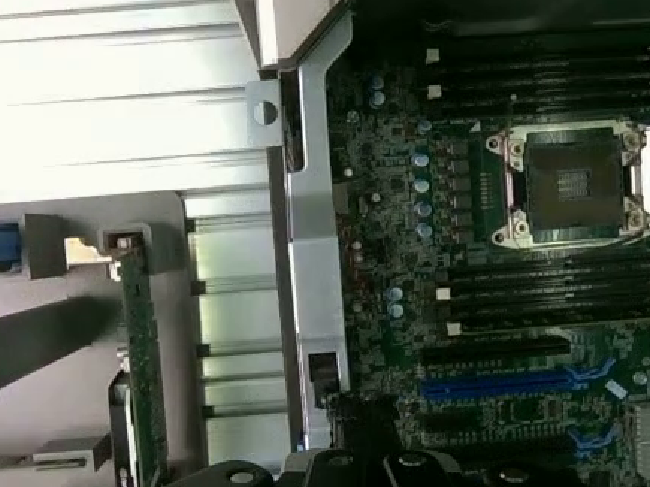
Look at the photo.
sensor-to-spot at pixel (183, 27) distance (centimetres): 36.4
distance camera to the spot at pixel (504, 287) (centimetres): 35.1
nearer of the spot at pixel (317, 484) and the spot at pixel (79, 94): spot at pixel (317, 484)
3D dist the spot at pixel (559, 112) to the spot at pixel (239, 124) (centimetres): 19.4
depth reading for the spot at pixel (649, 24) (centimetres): 34.1
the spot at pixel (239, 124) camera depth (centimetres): 36.6
